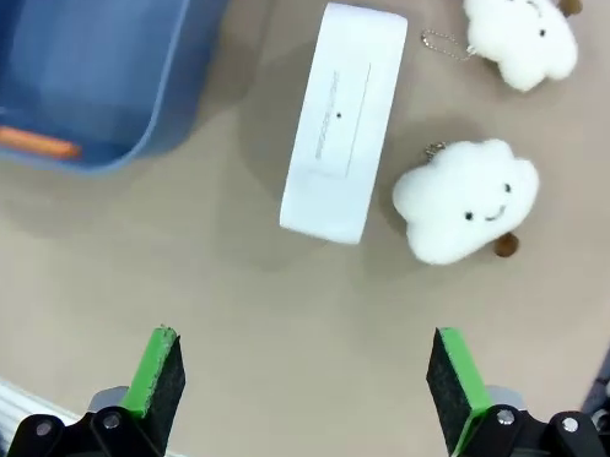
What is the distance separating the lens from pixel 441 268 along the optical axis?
0.315 meters

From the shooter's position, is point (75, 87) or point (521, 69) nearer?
point (521, 69)

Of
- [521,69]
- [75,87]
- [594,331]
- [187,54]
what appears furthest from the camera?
[594,331]

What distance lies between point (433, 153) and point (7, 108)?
331mm

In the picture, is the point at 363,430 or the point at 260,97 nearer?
the point at 260,97

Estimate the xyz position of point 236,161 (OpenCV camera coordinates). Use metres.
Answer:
(-0.048, -0.047, 0.307)

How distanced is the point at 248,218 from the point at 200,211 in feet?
0.115

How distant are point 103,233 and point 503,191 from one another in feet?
0.939

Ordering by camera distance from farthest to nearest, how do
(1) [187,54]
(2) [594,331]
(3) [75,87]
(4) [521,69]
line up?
(2) [594,331]
(3) [75,87]
(4) [521,69]
(1) [187,54]

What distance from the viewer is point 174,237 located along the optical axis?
12.46 inches

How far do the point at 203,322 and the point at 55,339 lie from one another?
0.459 feet

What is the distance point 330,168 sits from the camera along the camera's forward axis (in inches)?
9.21

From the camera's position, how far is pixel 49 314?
0.331 meters

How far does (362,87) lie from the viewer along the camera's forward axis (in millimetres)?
228

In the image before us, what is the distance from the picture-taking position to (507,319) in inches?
12.56

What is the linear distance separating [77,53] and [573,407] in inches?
20.10

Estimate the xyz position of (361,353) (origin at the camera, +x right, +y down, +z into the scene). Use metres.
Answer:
(0.043, 0.094, 0.326)

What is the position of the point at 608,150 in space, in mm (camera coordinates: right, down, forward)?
(244, -63, 297)

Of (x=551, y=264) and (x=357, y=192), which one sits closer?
(x=357, y=192)

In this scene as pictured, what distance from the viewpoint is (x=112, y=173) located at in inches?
12.23

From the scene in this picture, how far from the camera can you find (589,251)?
309 millimetres

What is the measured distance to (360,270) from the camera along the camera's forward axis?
1.038ft

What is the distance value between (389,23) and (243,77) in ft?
0.382
